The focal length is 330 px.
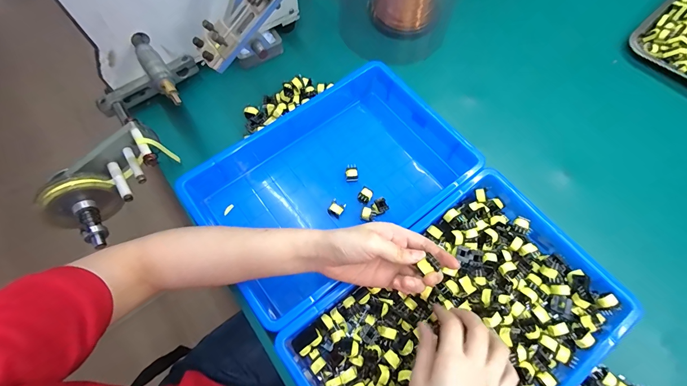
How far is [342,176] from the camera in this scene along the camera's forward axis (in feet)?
1.670

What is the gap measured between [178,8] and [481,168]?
49.7 centimetres

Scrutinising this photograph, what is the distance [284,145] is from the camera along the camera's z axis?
0.524 meters

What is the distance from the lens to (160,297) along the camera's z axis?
112.9 centimetres

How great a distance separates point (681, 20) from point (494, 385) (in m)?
0.730

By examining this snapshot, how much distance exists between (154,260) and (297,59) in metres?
0.443

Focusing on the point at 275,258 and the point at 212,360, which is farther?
the point at 212,360

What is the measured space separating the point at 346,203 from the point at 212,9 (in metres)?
0.368

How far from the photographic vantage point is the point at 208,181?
19.02 inches

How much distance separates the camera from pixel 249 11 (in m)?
0.405

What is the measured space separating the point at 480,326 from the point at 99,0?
59.3 cm

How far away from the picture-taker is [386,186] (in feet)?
1.678

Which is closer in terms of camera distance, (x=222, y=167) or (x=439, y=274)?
(x=439, y=274)

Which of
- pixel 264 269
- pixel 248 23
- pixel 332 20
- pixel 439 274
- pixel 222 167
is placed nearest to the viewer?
pixel 439 274

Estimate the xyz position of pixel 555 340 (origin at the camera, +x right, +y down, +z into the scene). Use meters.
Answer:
(0.243, 0.169, 0.372)

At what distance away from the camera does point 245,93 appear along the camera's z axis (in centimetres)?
61.8

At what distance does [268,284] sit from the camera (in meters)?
0.445

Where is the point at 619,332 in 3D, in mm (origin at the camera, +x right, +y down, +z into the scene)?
(316, 159, 372)

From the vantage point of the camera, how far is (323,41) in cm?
63.7

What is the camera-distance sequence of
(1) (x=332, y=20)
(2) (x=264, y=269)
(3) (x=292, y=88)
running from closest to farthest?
(2) (x=264, y=269), (3) (x=292, y=88), (1) (x=332, y=20)

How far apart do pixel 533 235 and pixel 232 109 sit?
55.4 centimetres

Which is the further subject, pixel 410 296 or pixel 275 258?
pixel 410 296

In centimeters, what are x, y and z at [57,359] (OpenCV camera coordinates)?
(-21.7, 12.7, 24.6)
